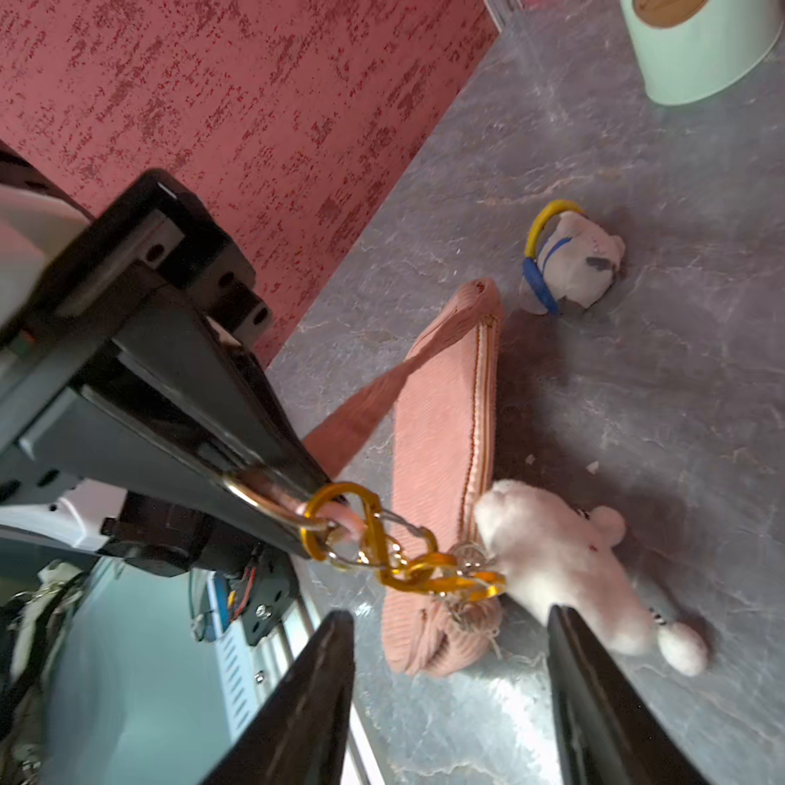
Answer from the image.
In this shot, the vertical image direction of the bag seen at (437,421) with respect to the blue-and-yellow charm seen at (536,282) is down.
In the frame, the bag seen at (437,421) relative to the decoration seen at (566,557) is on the left.
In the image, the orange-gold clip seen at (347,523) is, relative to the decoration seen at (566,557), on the left.
